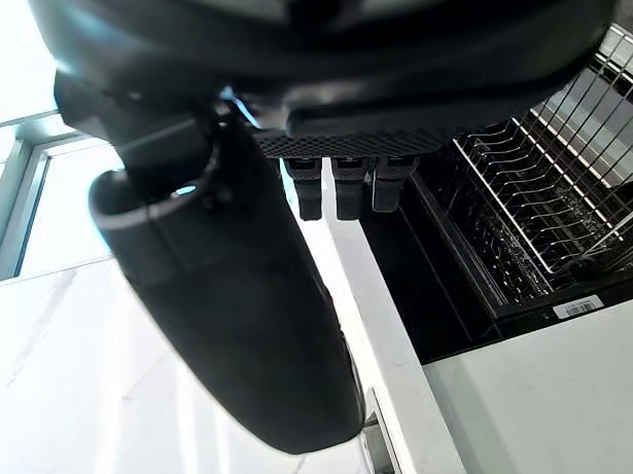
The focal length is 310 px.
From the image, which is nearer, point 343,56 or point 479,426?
point 343,56

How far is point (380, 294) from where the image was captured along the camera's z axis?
317 millimetres

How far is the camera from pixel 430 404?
26.2cm

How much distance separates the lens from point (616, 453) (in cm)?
25.9

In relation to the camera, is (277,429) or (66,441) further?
(66,441)

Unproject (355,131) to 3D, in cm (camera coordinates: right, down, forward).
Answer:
(0.7, -2.0, 5.8)

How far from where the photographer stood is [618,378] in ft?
0.96

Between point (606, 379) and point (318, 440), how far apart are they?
1.207 feet

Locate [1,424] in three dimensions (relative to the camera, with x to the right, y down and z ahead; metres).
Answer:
(-0.598, 0.355, 0.580)

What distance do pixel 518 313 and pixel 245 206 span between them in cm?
37.9

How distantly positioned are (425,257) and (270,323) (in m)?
0.34

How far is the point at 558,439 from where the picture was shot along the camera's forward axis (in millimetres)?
270

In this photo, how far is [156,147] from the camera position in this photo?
2.05 inches

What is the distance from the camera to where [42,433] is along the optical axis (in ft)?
1.83

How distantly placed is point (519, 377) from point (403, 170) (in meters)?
0.29

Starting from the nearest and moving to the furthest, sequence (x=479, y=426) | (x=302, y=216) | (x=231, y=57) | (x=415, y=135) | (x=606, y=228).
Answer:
(x=231, y=57)
(x=415, y=135)
(x=302, y=216)
(x=479, y=426)
(x=606, y=228)

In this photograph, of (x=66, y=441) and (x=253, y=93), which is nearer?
(x=253, y=93)

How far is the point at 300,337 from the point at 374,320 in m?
0.25

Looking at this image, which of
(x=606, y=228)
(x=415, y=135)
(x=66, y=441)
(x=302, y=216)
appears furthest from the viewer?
(x=66, y=441)

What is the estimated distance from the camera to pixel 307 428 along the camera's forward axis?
8.0cm

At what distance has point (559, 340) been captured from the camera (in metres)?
0.32

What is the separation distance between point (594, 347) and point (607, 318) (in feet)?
0.14

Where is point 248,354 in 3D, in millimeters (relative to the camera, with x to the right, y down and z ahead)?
(-14, 25, 65)
